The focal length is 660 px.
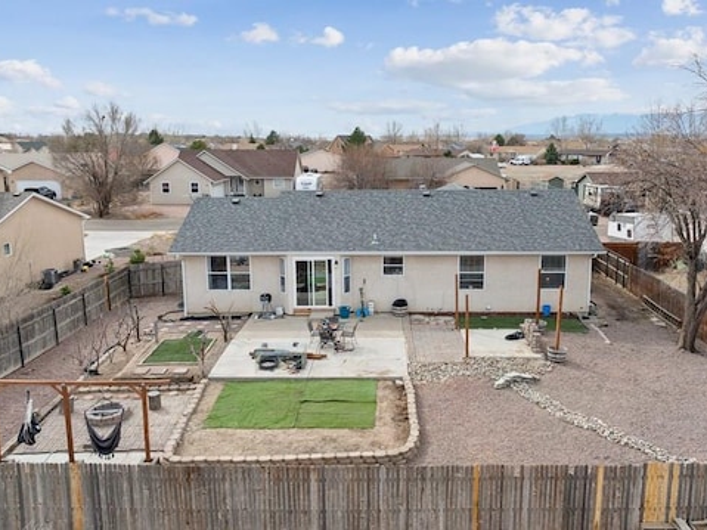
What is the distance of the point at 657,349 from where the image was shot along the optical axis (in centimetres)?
1836

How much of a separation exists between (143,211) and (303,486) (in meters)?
48.0

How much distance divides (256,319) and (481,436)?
34.4 feet

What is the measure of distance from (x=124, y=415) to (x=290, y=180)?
4872cm

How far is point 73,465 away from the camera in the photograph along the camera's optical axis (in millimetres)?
9241

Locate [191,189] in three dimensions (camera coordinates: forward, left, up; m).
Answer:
(57.58, 13.92, 6.47)

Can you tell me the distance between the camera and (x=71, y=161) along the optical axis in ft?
171

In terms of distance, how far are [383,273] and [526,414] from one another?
895 centimetres

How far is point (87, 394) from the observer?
1559 centimetres

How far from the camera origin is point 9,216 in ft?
82.6

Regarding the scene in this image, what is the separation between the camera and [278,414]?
14.2 meters

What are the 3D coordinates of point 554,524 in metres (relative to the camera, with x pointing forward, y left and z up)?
(9.16, -2.82, -3.64)

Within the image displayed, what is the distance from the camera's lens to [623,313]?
2213 cm

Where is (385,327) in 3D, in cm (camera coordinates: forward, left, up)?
(2062, -102, -193)

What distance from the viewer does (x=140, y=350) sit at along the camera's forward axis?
18888 millimetres

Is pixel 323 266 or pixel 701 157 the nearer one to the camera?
pixel 701 157

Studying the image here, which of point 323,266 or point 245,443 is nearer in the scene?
point 245,443

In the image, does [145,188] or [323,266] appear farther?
[145,188]

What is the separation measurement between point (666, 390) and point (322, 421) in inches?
322

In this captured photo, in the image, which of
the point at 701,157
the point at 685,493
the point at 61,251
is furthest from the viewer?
the point at 61,251

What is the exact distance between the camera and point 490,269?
2180 cm

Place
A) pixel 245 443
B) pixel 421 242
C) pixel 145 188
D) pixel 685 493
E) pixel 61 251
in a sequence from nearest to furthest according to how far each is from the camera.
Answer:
pixel 685 493
pixel 245 443
pixel 421 242
pixel 61 251
pixel 145 188

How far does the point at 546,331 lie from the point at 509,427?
288 inches
